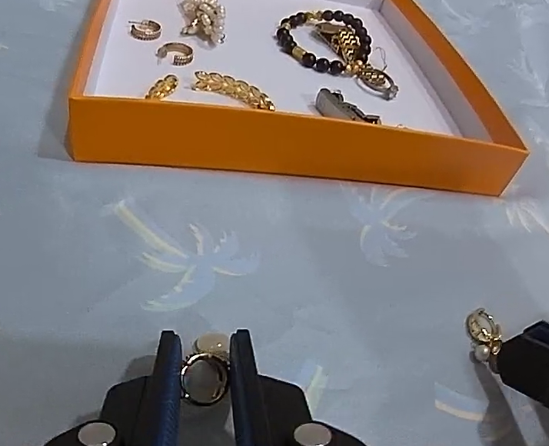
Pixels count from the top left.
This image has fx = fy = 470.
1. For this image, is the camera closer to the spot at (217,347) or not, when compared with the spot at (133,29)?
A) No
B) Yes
B) Yes
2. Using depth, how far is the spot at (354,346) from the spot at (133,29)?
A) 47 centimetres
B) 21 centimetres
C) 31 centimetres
B) 21 centimetres
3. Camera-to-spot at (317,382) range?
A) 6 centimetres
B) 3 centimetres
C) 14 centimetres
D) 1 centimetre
C) 14 centimetres
